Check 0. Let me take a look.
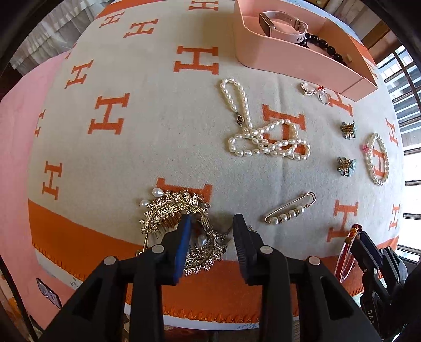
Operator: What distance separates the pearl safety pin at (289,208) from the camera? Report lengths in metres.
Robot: 0.127 meters.
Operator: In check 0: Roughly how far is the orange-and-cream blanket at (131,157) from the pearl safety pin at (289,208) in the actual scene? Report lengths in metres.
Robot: 0.145 meters.
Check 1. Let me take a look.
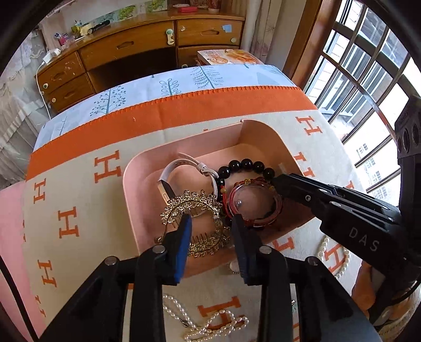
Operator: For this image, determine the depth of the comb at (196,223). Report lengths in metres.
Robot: 0.168 meters.
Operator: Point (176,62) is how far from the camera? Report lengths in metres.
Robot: 0.692 meters.
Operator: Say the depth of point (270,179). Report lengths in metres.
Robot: 0.190 meters.
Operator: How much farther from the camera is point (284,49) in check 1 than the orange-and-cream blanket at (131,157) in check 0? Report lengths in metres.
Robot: 0.409 meters.
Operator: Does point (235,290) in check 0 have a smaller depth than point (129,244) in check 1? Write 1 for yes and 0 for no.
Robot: 1
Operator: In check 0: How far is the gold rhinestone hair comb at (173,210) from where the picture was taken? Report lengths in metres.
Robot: 0.127 meters.
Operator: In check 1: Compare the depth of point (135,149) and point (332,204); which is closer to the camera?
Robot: Point (332,204).
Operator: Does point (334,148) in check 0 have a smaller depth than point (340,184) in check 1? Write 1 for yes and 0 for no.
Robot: 1
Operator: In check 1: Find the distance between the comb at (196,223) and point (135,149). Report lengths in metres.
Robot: 0.135 meters.
